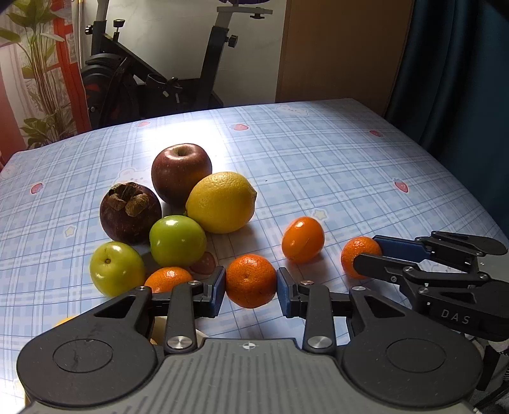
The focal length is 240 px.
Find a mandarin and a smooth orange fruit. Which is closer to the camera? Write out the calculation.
Mandarin: at (251, 280), depth ≈ 13.6 cm
Smooth orange fruit: at (303, 239), depth ≈ 19.4 cm
Depths: 13.6 < 19.4
Closer: mandarin
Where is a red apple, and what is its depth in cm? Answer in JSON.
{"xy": [181, 172], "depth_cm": 21.3}
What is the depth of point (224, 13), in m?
0.627
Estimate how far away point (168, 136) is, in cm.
34.9
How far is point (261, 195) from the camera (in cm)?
26.9
